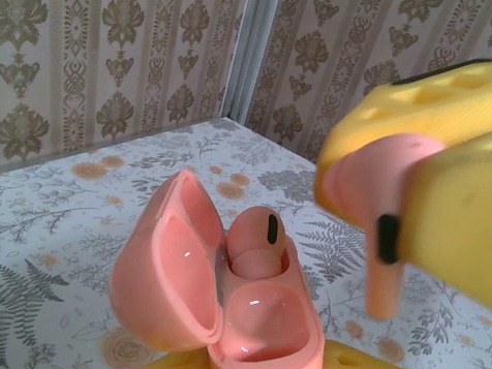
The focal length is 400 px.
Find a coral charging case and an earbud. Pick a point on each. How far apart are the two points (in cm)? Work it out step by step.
Coral charging case: at (177, 295), depth ≈ 6.3 cm
Earbud: at (257, 236), depth ≈ 9.6 cm
Difference in the image plane ≈ 1.4 cm
Depth difference = 9.6 − 6.3 = 3.3 cm
Total distance = √(difference in the image plane² + depth difference²) = √(1.4² + 3.3²) = 3.6 cm
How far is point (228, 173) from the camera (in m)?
0.598
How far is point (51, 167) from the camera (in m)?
0.482
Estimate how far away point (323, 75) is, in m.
0.718
